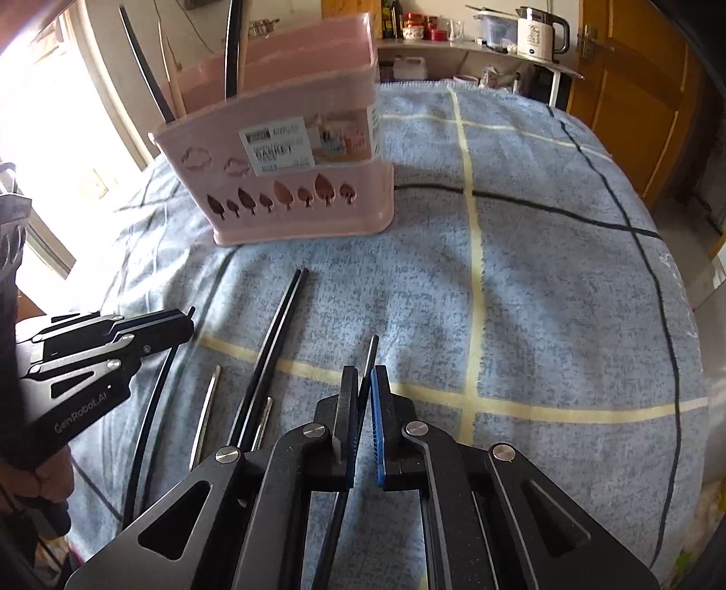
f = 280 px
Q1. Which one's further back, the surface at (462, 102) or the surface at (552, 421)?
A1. surface at (462, 102)

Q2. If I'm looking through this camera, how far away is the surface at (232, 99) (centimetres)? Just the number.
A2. 10.2

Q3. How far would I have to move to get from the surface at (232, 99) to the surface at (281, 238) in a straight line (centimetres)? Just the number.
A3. 10.9

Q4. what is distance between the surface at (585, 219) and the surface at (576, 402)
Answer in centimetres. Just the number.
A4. 15.1

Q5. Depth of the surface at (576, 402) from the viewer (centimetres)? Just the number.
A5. 10.5

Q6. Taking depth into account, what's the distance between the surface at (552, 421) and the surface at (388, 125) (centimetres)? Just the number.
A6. 31.2

